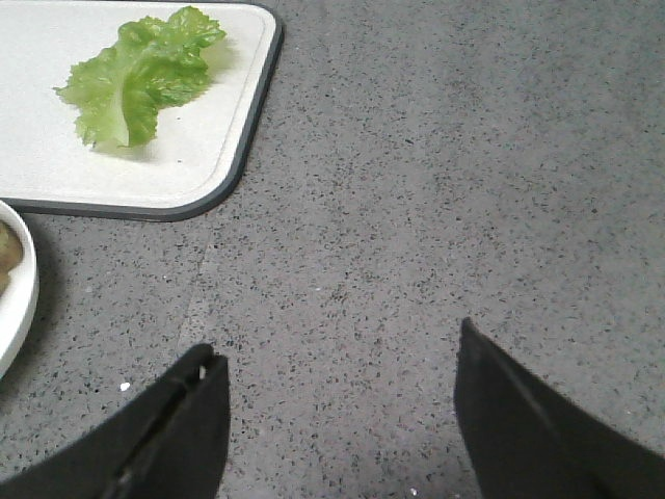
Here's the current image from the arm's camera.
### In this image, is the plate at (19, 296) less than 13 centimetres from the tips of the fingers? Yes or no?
No

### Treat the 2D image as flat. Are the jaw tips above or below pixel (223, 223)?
Below

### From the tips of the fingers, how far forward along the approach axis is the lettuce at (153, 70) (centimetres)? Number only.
31.0

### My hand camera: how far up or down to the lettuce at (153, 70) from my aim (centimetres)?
5.3 up

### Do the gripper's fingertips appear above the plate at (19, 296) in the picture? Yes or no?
No

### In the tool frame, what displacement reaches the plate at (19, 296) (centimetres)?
18.1 to the left, 6.4 down, 16.5 forward

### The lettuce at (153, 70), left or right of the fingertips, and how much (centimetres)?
13.8 to the left

